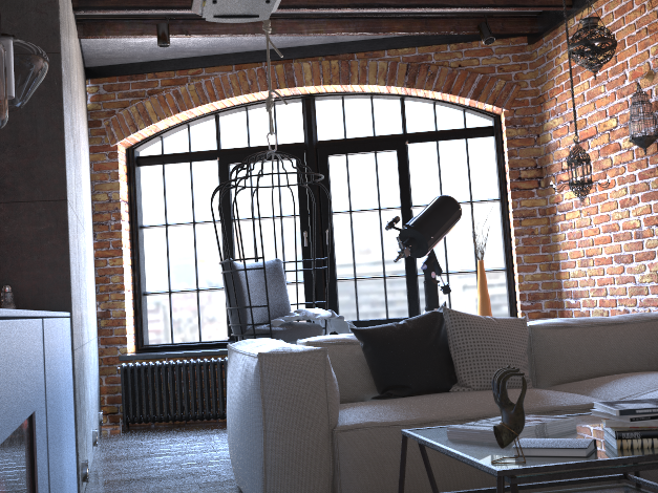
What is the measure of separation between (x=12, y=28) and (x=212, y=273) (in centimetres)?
4070

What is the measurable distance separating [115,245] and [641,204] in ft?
12.3

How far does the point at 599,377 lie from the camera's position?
14.3 feet

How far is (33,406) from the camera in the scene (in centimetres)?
243

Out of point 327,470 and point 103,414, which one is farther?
point 103,414

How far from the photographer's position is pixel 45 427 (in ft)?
9.14

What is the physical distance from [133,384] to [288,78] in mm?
2517

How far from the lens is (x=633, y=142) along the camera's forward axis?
5263mm

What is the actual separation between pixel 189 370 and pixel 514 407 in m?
4.67

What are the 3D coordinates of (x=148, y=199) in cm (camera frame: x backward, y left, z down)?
(-4439, 867, -224)

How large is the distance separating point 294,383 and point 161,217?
4187cm

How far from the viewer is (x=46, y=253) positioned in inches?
161

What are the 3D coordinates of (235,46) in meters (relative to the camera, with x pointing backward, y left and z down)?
(-6.79, 0.69, -1.47)

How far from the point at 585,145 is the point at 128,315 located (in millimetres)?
3512

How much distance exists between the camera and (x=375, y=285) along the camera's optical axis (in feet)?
147

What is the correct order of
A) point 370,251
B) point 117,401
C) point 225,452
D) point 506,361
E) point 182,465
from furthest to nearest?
point 370,251 → point 117,401 → point 225,452 → point 182,465 → point 506,361

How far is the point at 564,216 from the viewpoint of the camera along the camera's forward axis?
253 inches

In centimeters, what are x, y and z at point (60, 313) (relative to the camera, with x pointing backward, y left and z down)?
(-352, 102, 25)

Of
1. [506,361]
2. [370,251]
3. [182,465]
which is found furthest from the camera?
[370,251]

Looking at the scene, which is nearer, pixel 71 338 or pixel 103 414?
pixel 71 338

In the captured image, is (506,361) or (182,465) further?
(182,465)

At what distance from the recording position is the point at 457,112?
146 ft

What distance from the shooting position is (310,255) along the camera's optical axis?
710 cm
